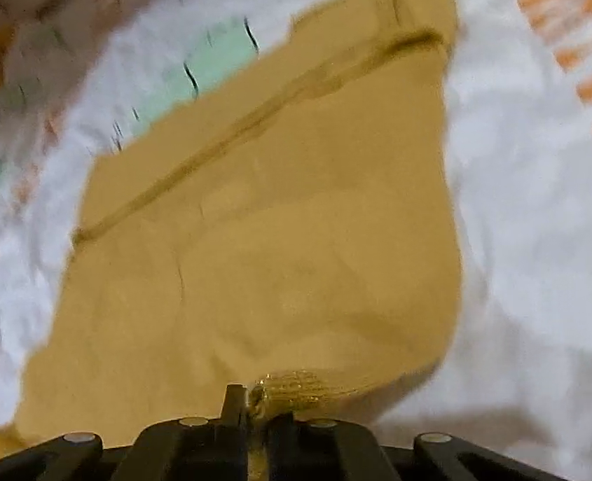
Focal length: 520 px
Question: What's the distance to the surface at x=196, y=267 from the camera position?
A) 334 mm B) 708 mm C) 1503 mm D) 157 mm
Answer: A

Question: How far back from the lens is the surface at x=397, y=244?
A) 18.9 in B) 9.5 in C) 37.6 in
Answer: B

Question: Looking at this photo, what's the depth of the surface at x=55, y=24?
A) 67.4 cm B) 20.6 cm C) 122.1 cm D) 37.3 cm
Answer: C

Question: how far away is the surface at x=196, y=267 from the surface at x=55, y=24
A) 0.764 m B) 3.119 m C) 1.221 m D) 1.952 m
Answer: C

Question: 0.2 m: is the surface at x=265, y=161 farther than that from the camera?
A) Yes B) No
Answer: A

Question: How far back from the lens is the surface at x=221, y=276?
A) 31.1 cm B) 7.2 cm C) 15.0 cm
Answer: A

